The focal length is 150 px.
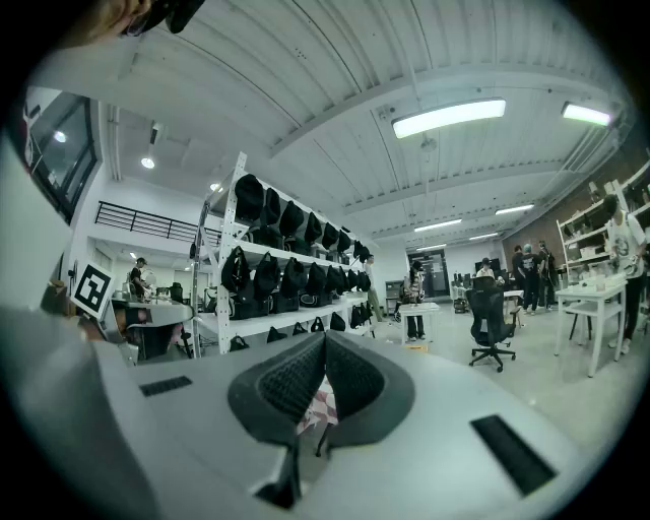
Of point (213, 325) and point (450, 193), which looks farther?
point (450, 193)

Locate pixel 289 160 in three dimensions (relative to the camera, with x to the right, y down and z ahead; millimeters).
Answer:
(-456, -1306, 1858)

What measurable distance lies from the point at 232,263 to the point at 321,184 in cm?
222.2

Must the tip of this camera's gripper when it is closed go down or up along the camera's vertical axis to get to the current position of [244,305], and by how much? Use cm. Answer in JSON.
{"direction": "down", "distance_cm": 23.4}

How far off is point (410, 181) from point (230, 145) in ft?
9.187

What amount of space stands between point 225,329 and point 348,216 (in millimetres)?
3343

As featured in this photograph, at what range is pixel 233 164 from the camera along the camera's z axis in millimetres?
1744

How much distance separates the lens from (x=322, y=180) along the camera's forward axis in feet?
7.601

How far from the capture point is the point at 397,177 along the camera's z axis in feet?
7.303

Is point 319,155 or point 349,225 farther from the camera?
point 349,225

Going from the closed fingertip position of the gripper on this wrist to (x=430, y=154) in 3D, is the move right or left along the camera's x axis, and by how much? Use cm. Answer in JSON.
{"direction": "right", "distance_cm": 152.6}

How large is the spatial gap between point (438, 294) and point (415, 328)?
2.372 m

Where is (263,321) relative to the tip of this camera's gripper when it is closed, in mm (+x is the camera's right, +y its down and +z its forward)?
(-319, 299, 657)

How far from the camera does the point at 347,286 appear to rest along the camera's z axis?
1.486 meters

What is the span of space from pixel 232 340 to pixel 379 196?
10.094 ft

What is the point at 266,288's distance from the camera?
73.5 cm

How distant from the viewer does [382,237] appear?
4.463m

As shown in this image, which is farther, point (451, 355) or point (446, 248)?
point (446, 248)

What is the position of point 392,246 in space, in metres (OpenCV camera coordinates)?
(2.221, -0.340, 4.664)

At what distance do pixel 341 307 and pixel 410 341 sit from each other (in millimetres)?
2187

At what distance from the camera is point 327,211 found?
3.306 m

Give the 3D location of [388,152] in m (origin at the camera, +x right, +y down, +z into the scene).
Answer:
(0.878, -1.408, 1.743)

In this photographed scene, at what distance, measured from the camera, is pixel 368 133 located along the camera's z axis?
1466 millimetres

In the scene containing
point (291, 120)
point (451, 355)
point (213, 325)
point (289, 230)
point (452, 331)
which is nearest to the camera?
point (213, 325)

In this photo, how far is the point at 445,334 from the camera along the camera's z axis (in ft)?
7.894

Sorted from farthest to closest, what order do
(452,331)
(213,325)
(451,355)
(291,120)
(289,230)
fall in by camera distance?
(452,331)
(451,355)
(291,120)
(289,230)
(213,325)

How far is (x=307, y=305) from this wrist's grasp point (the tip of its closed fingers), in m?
1.396
